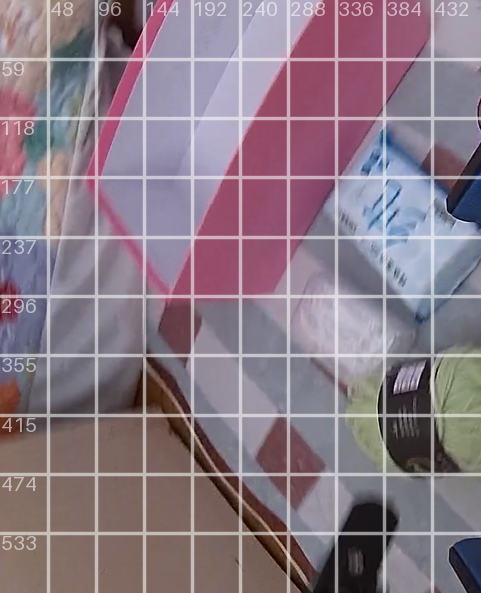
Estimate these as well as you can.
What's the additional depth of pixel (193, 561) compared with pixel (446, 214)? 129 millimeters.
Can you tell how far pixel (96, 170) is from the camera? 503 millimeters.
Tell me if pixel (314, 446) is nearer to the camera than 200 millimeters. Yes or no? No.
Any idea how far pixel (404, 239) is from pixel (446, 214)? 36 millimeters.
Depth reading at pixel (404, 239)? 335 millimeters.
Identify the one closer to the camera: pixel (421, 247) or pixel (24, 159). Pixel (421, 247).
